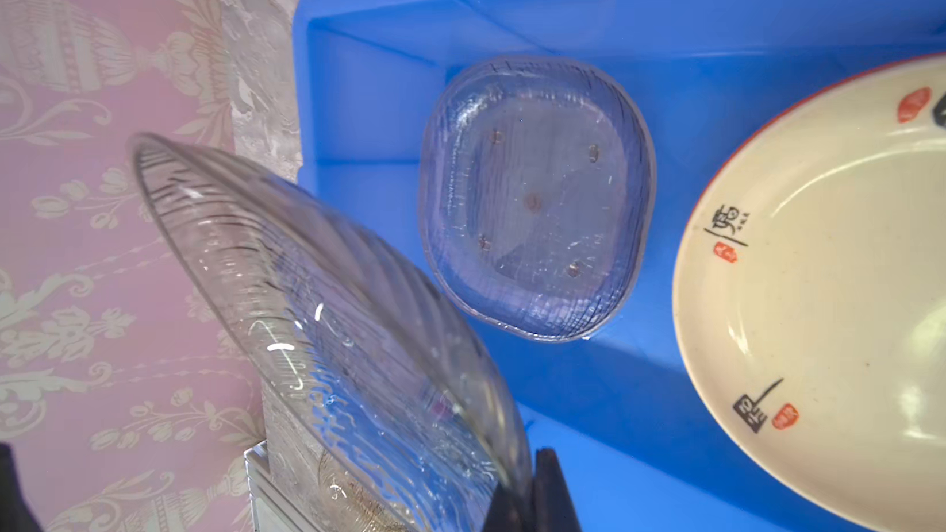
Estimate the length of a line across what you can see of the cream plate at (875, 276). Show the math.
Real span ≈ 15.3 cm
Opposite edges: (874, 71), (874, 529)
Apparent span = 529 - 71 = 458 px
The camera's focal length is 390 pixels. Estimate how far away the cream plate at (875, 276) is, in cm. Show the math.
Distance = focal length · real span / apparent span = 390 · 15.3 / 458 = 13.0 cm
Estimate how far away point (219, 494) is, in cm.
58.8
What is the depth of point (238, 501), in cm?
61.6
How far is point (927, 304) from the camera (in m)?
0.14
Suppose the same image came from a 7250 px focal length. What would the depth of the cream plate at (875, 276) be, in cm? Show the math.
Distance = focal length · real span / apparent span = 7250 · 15.3 / 458 = 242.2 cm
